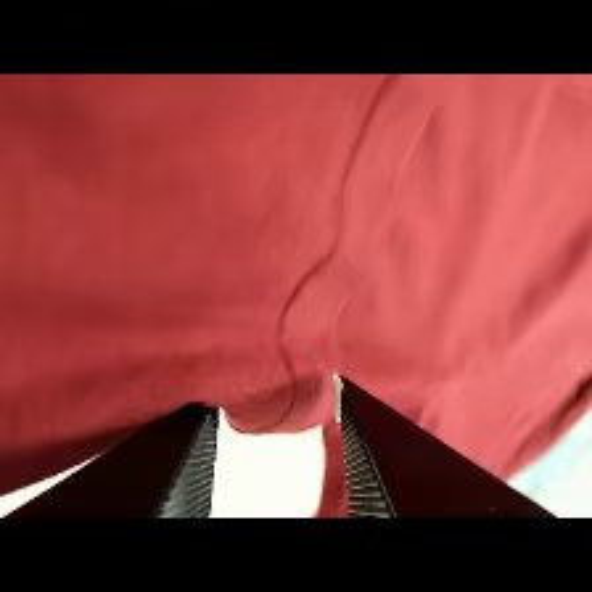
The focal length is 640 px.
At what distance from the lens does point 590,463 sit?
477 millimetres
